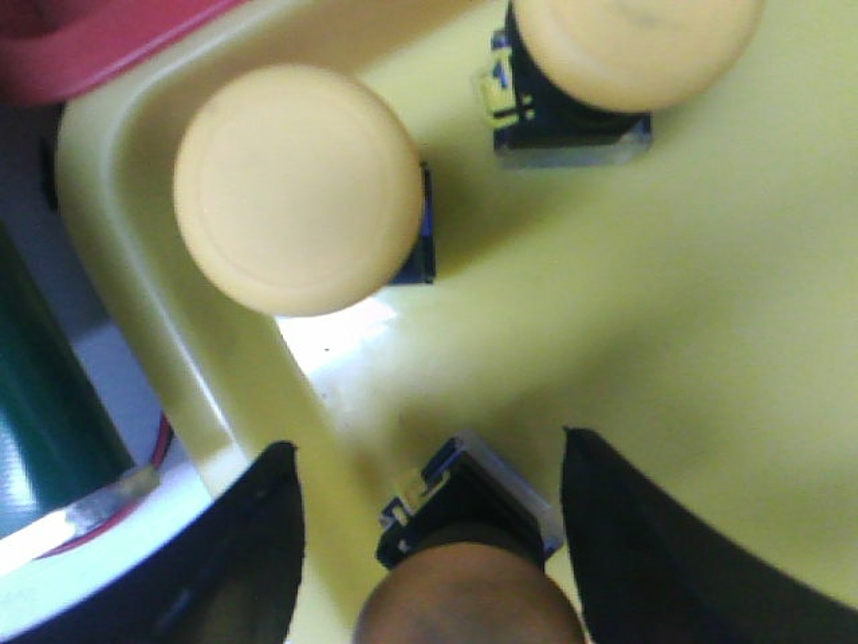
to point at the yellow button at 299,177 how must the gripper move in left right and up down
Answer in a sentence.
Jog 2.2cm left and 5.4cm up.
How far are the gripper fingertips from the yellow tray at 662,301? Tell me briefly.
Something like 9.1cm.
